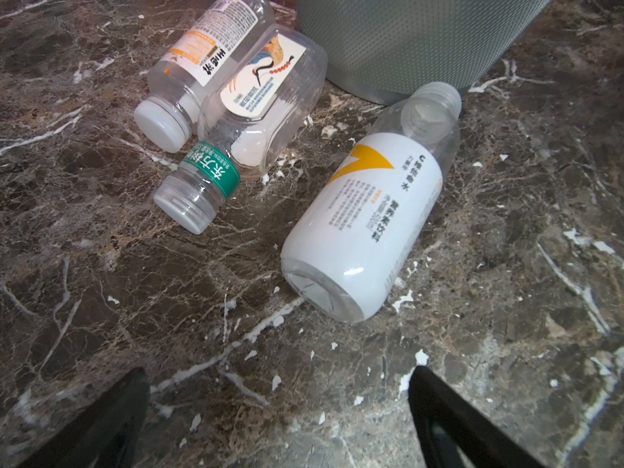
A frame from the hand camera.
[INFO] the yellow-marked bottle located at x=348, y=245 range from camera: 0.137 meters
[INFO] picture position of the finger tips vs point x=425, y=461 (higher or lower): Higher
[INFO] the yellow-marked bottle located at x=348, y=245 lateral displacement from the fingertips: Right 0.039 meters
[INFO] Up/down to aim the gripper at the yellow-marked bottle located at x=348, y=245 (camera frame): Up
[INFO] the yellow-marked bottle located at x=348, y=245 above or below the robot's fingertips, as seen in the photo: Above
